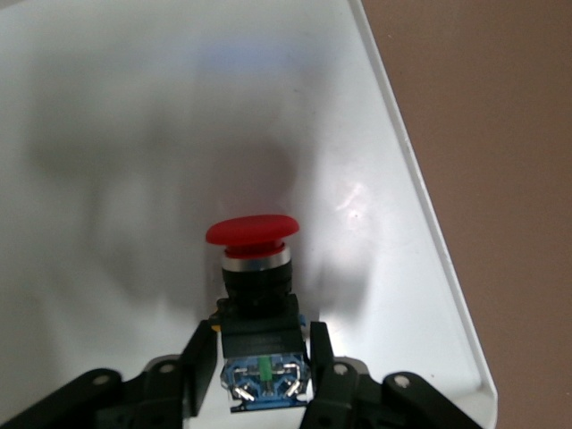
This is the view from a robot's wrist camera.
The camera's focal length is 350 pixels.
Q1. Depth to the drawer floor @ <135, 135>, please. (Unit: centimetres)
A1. Roughly 16.4 cm.

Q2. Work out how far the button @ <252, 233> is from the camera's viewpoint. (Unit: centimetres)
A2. Around 13.7 cm.

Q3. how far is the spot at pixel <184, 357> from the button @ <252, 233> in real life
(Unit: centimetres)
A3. They're about 5.2 cm apart.

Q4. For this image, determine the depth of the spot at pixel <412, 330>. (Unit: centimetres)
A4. The camera is 17.5 cm from the spot at pixel <412, 330>.

